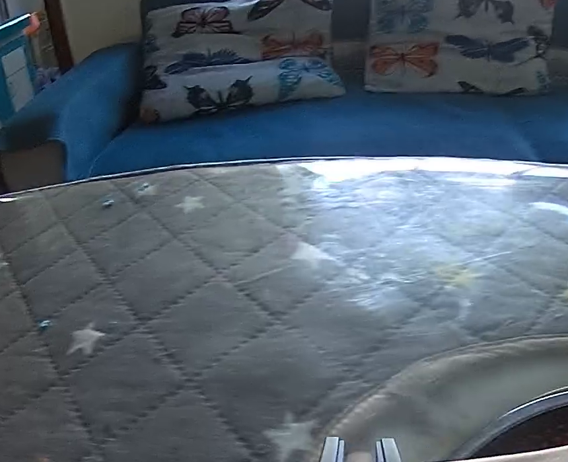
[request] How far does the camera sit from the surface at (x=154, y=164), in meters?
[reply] 1.16 meters
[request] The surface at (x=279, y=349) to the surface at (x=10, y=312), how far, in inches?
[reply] 7 inches
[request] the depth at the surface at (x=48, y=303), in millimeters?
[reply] 286 millimeters
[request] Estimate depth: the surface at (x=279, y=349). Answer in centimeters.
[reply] 23 centimeters
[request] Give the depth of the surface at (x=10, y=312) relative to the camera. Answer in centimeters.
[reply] 29 centimeters
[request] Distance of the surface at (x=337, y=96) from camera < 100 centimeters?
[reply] No
